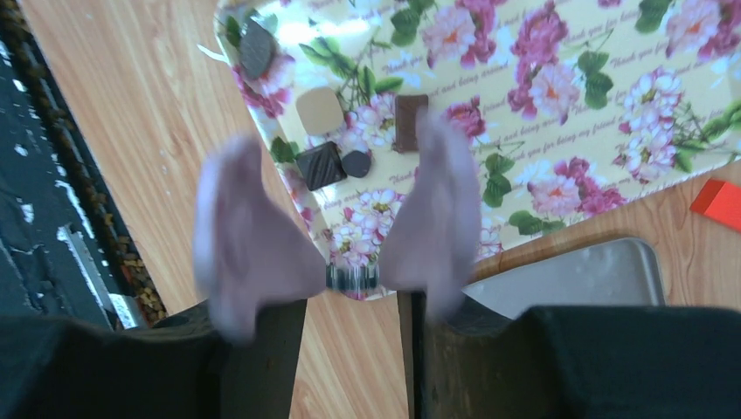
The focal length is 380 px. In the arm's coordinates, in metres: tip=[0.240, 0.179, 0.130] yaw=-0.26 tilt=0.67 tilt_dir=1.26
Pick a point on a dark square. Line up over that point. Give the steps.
Dark square: at (320, 163)
Where the gripper would land: (354, 200)
Error right in the image ≈ -0.021 m
Error up in the image ≈ 0.027 m
Image right, in the arm's axes = (cos(yaw), sin(yaw)) = (cos(-0.26), sin(-0.26)) = (0.966, -0.257)
Image up, in the arm's axes = (-sin(yaw), cos(yaw)) = (0.257, 0.966)
Move = error right * image right + error up * image up = -0.021 * (0.966, -0.257) + 0.027 * (0.257, 0.966) = (-0.013, 0.031) m
Target = tip + move = (0.240, 0.179) + (-0.013, 0.031) = (0.227, 0.210) m
Distance to move = sqrt((-0.013)^2 + 0.031^2) = 0.034 m
Lined up before the move (within 0.02 m)? 0.034 >= 0.02, so no
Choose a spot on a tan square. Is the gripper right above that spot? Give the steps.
Tan square: at (317, 104)
Where the gripper would land: (354, 200)
Error right in the image ≈ -0.021 m
Error up in the image ≈ 0.063 m
Image right, in the arm's axes = (cos(yaw), sin(yaw)) = (cos(-0.26), sin(-0.26)) = (0.966, -0.257)
Image up, in the arm's axes = (-sin(yaw), cos(yaw)) = (0.257, 0.966)
Move = error right * image right + error up * image up = -0.021 * (0.966, -0.257) + 0.063 * (0.257, 0.966) = (-0.004, 0.066) m
Target = tip + move = (0.240, 0.179) + (-0.004, 0.066) = (0.236, 0.245) m
Distance to move = sqrt((-0.004)^2 + 0.066^2) = 0.066 m
Lined up (within 0.02 m)? 0.066 >= 0.02, so no
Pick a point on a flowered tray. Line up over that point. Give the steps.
Flowered tray: at (585, 86)
Where the gripper would land: (354, 200)
Error right in the image ≈ 0.148 m
Error up in the image ≈ 0.073 m
Image right, in the arm's axes = (cos(yaw), sin(yaw)) = (cos(-0.26), sin(-0.26)) = (0.966, -0.257)
Image up, in the arm's axes = (-sin(yaw), cos(yaw)) = (0.257, 0.966)
Move = error right * image right + error up * image up = 0.148 * (0.966, -0.257) + 0.073 * (0.257, 0.966) = (0.162, 0.032) m
Target = tip + move = (0.240, 0.179) + (0.162, 0.032) = (0.402, 0.211) m
Distance to move = sqrt(0.162^2 + 0.032^2) = 0.165 m
Lined up before the move (within 0.02 m)? 0.165 >= 0.02, so no
